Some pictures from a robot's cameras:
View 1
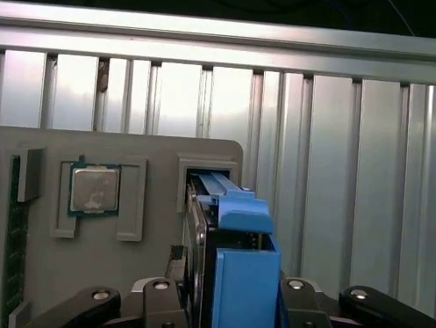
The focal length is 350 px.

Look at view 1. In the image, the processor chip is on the left.
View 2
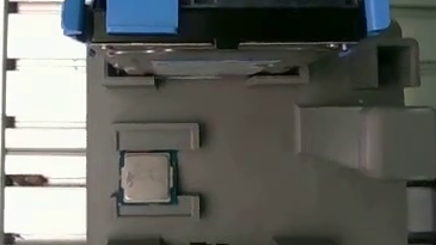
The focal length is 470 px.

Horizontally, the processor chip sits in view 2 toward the left.
